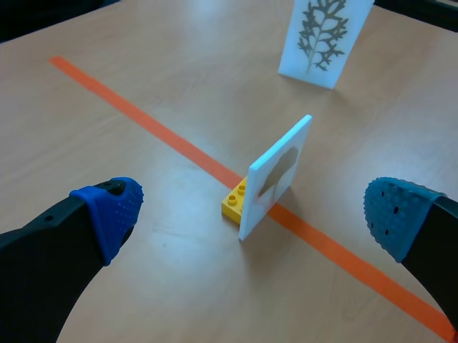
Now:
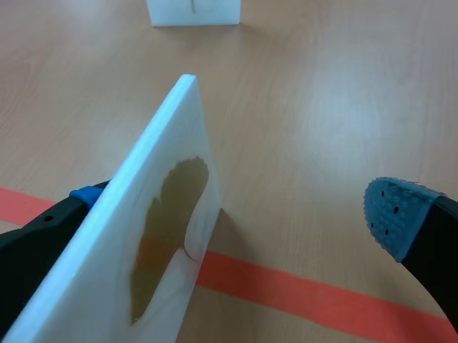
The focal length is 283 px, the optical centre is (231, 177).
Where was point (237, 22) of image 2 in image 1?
[332, 88]
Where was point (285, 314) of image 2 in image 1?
[306, 243]
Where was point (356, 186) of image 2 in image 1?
hidden
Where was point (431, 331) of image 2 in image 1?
[378, 279]
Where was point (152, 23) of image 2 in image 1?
[278, 72]
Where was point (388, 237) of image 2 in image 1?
on the gripper
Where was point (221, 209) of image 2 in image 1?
[289, 186]
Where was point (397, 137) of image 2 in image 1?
hidden
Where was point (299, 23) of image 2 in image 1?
[372, 101]
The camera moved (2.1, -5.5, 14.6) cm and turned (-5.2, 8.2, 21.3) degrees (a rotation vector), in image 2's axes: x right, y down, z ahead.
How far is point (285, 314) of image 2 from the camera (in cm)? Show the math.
Same point in image 1: (306, 243)
Lens distortion: small
Corrected for the turn = (306, 243) rotated by (5.2, -8.2, -21.3) degrees = (277, 192)
Shift in y = 192 - 314 = -122 px
Pixels from centre = 192 - 177 = 15 px
Depth = (focal length · move down - pixels from centre · move ahead) / shift = (283 · (-5.5) - 15 · 14.6) / (-122) = (-1556.5 - 219) / (-122) = -1775.5 / (-122) = 14.6 cm
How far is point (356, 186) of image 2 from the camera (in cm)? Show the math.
Same point in image 1: hidden, so can't triangulate
Estimated depth ≈ 18.3 cm
